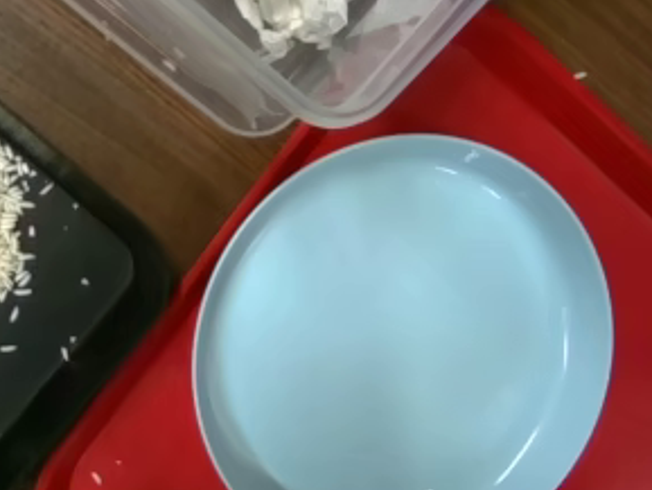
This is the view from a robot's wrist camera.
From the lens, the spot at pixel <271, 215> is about 306 mm away.
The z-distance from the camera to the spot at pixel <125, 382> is 292 mm.
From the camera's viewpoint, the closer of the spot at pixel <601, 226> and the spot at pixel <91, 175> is the spot at pixel <91, 175>.
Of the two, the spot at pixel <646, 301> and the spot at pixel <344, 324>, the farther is the spot at pixel <646, 301>.
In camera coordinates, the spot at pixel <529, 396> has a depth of 355 mm.
